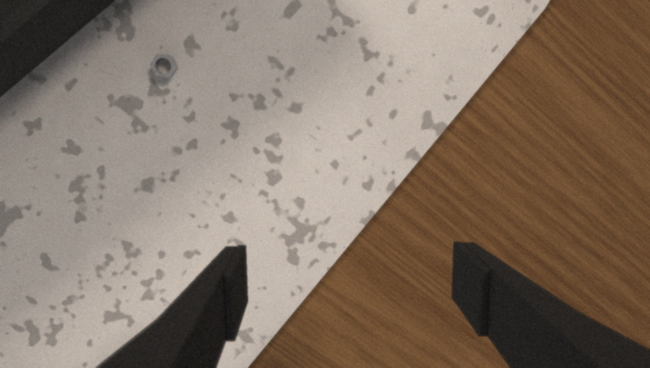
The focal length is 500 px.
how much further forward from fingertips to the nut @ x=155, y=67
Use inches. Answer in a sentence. Counting only the direction the gripper points, the nut @ x=155, y=67 is ahead of the jaw tips by 3.3 in.
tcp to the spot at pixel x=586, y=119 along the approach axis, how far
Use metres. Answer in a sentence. Ignoring sideways offset, the spot at pixel x=586, y=119 is ahead of the fingertips along the tool axis by 0.097 m.
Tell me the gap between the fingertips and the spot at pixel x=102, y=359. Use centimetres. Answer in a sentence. The spot at pixel x=102, y=359 lies roughly 16.3 cm from the fingertips.
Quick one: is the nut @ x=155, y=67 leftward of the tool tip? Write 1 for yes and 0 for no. 1
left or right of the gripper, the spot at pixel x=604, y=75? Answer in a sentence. To line up with the spot at pixel x=604, y=75, the gripper must shift right.
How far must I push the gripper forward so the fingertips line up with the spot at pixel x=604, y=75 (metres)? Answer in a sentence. The forward distance from the fingertips along the gripper's axis to the spot at pixel x=604, y=75 is 0.097 m.
